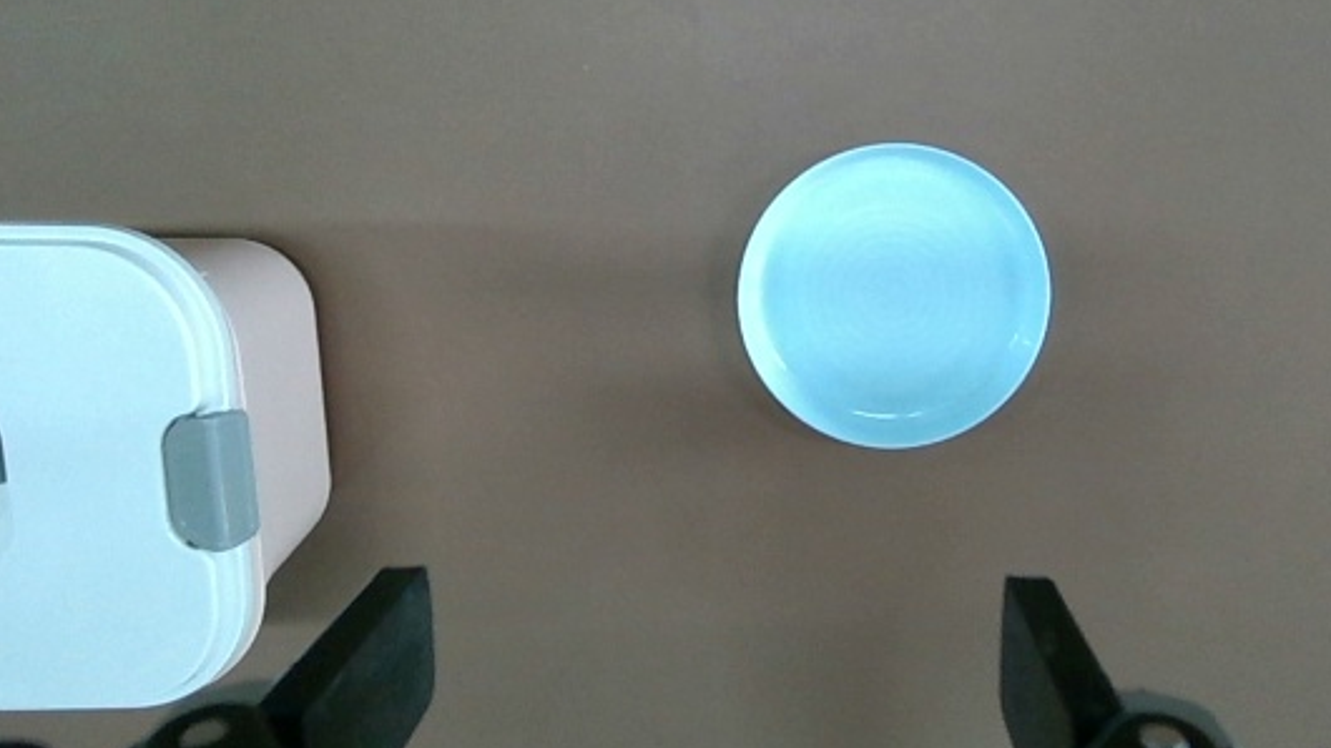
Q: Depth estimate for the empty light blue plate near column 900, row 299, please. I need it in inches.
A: Roughly 23.3 in.
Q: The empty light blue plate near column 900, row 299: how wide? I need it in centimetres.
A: Roughly 18.6 cm.
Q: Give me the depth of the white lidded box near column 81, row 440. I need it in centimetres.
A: Roughly 44.7 cm.
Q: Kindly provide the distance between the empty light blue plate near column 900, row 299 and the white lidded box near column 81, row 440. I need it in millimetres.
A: Roughly 425 mm.
